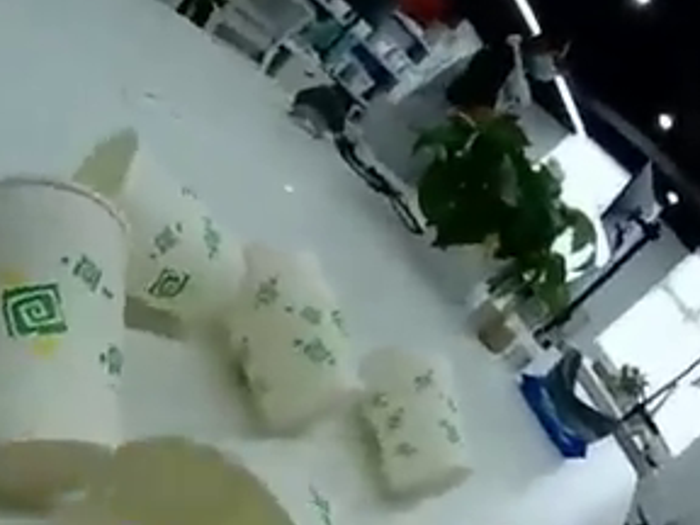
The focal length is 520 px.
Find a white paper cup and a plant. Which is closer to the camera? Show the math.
White paper cup: at (407, 404), depth ≈ 29.7 cm
Plant: at (487, 195), depth ≈ 75.1 cm
Compare the depths: 29.7 < 75.1
Closer: white paper cup
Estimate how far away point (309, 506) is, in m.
0.24
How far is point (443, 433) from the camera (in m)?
0.29
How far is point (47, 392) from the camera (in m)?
0.11
